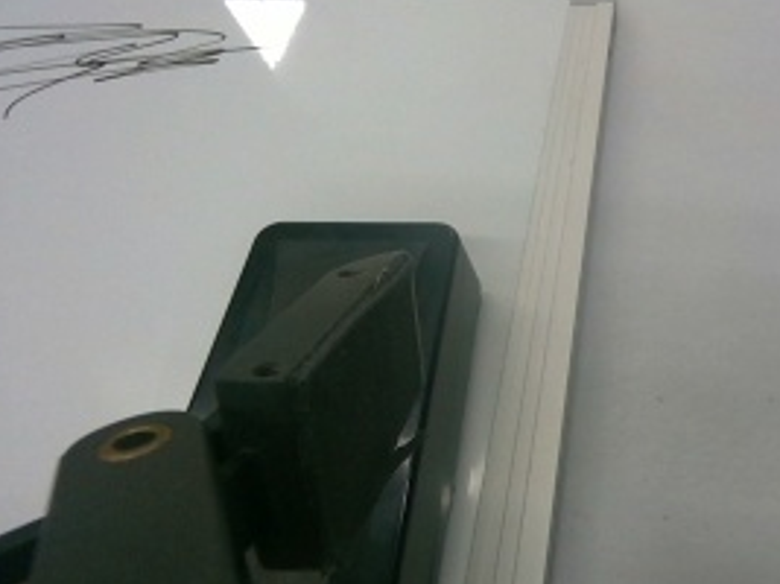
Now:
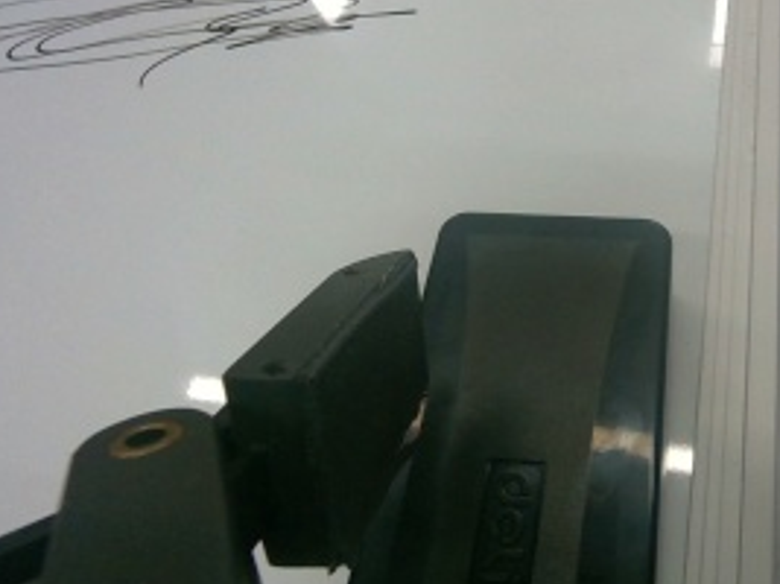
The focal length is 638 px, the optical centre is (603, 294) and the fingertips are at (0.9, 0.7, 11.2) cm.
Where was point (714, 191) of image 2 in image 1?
[533, 200]
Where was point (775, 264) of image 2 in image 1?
[578, 263]
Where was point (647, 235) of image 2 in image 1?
[436, 236]
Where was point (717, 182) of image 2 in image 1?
[537, 192]
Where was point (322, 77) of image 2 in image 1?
[185, 107]
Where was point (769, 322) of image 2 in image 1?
[569, 315]
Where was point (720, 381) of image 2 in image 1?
[520, 372]
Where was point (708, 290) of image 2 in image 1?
[519, 288]
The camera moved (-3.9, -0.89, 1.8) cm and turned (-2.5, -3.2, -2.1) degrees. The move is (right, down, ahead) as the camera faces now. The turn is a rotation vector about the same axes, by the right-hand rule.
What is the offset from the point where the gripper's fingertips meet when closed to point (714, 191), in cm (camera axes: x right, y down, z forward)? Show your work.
Same point in image 1: (533, 200)
Lens distortion: small
Without the rotation = (533, 200) rotated by (2.5, 3.2, 2.1) degrees = (572, 170)
Disparity in x = 572 − 714 = -142 px
Pixels from centre = 572 − 603 = -31 px
Depth = (focal length × move right − pixels from centre × move ahead) / disparity = (638 × (-3.9) − (-31) × 1.8) / (-142) = (-2488.2 − (-55.8)) / (-142) = -2432.4 / (-142) = 17.1 cm
Right of the camera = (x − centre x) × depth / focal length = (714 − 603) × 17.1 / 638 = 3.0 cm
Down from the camera = (y − centre y) × depth / focal length = (191 − 294) × 17.1 / 638 = -2.8 cm
From the fingertips = (right, down, depth) − fingertips = (3.0, -2.8, 17.1) − (0.9, 0.7, 11.2) = (2.1, -3.5, 5.9) cm
Would closing now pinch that exact spot? no
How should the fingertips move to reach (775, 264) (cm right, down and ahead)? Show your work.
Same point in image 1: (578, 263)
Lens distortion: small
Without the rotation = (578, 263) rotated by (2.5, 3.2, 2.1) degrees = (615, 235)
Disparity in x = 615 − 775 = -160 px
Pixels from centre = 615 − 603 = 12 px
Depth = (focal length × move right − pixels from centre × move ahead) / disparity = (638 × (-3.9) − 12 × 1.8) / (-160) = (-2488.2 − 21.6) / (-160) = -2509.8 / (-160) = 15.7 cm
Right of the camera = (x − centre x) × depth / focal length = (775 − 603) × 15.7 / 638 = 4.2 cm
Down from the camera = (y − centre y) × depth / focal length = (264 − 294) × 15.7 / 638 = -0.7 cm
From the fingertips = (right, down, depth) − fingertips = (4.2, -0.7, 15.7) − (0.9, 0.7, 11.2) = (3.3, -1.4, 4.5) cm
Would closing now pinch that exact spot? no
